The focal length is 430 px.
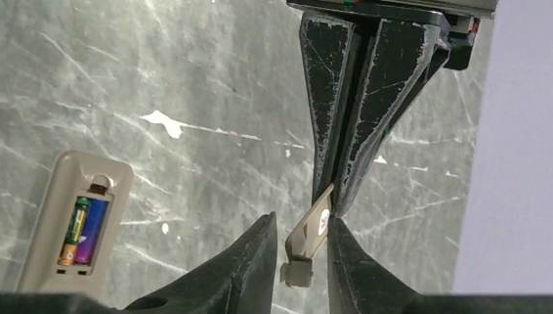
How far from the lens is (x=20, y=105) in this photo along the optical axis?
27.6 cm

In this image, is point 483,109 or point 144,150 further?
point 483,109

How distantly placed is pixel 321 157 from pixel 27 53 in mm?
210

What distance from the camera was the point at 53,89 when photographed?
28.7 cm

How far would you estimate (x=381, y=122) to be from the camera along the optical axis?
6.26 inches

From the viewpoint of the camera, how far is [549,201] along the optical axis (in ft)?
2.06

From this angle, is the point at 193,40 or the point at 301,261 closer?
the point at 301,261

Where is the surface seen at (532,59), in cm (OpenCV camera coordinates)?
(43.0, -16.4, 67.5)

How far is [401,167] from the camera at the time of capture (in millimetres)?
570

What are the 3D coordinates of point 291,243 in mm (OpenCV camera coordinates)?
(5, 29, 145)

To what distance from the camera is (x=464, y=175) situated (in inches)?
27.87

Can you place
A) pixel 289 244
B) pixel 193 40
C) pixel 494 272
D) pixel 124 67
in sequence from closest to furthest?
1. pixel 289 244
2. pixel 124 67
3. pixel 193 40
4. pixel 494 272

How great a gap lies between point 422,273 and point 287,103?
0.39 m

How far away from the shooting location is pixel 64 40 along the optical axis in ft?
0.95

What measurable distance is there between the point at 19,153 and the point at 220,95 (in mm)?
153

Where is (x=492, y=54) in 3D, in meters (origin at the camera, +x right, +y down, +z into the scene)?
(0.387, -0.184, 0.727)

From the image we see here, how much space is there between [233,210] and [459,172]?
0.46 metres

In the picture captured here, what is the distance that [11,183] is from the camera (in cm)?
27.7

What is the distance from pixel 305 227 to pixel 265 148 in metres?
0.26

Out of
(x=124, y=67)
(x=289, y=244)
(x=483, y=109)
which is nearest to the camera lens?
(x=289, y=244)

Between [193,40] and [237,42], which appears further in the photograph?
[237,42]

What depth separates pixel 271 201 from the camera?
42.0cm

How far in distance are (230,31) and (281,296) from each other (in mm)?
268
